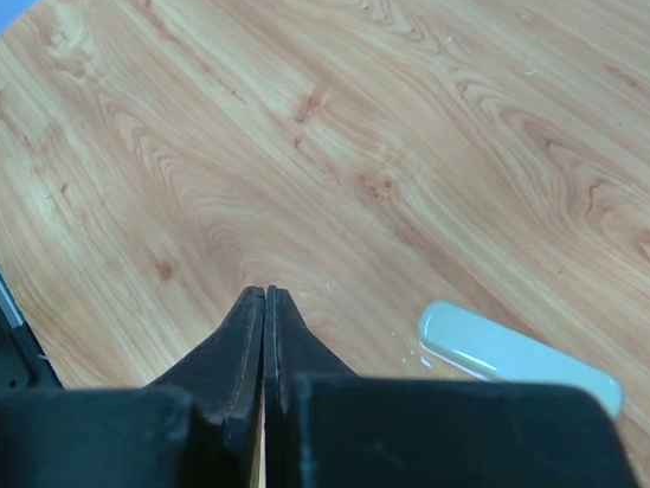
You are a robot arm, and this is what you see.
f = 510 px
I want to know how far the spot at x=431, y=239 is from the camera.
approximately 35.5 centimeters
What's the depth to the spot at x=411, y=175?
approximately 37.2 centimeters
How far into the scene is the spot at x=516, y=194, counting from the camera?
approximately 35.5 centimeters
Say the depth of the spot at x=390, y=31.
approximately 41.1 centimeters
